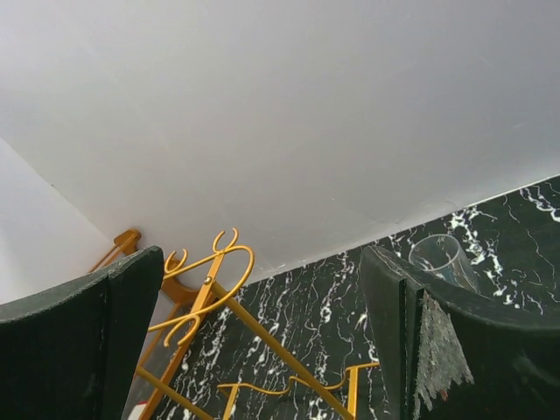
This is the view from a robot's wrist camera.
<question>Depth check: which is nearer the camera, the spot at pixel column 528, row 59 or the spot at pixel column 46, row 38?
A: the spot at pixel column 528, row 59 B: the spot at pixel column 46, row 38</question>
<answer>A</answer>
<question>Tell me the distance from the viewpoint to the spot at pixel column 238, row 34.
A: 2299 mm B: 1211 mm C: 4366 mm D: 638 mm</question>
<answer>D</answer>
<question>please estimate depth for the spot at pixel column 439, row 36
A: 388 mm B: 264 mm C: 568 mm D: 834 mm</question>
<answer>C</answer>
<question>How far back is the spot at pixel column 164, row 338 relative to the spot at pixel column 507, row 66, as seen by the camera?
A: 625 mm B: 418 mm C: 188 mm D: 280 mm</question>
<answer>B</answer>
